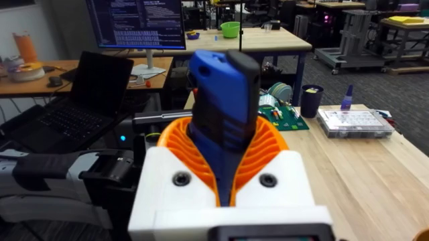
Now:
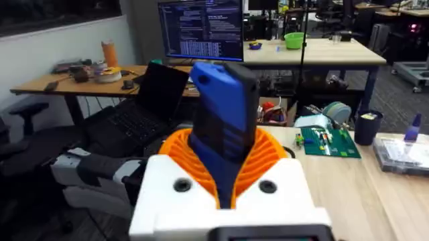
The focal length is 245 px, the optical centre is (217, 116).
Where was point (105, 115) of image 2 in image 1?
[32, 116]
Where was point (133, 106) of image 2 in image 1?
[66, 103]
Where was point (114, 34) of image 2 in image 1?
[28, 25]
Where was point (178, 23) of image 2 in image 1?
[110, 9]
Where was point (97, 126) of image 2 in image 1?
[24, 129]
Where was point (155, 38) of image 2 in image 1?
[81, 30]
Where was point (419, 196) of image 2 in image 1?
[360, 154]
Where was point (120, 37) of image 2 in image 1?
[36, 30]
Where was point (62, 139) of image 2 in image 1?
out of view
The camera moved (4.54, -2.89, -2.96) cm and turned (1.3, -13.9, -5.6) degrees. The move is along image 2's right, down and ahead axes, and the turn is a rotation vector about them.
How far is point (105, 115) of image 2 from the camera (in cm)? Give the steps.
In image 1: (32, 116)
Lens distortion: small
Without the rotation = (32, 116) rotated by (-1.3, 13.9, 5.6) degrees = (113, 108)
Parallax in x = 113 - 105 = 8 px, too small to triangulate
Estimated depth ≈ 103.9 cm
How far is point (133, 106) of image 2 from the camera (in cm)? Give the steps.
In image 1: (66, 103)
Lens distortion: small
Without the rotation = (66, 103) rotated by (-1.3, 13.9, 5.6) degrees = (140, 99)
Parallax in x = 140 - 133 = 7 px, too small to triangulate
Estimated depth ≈ 105.8 cm
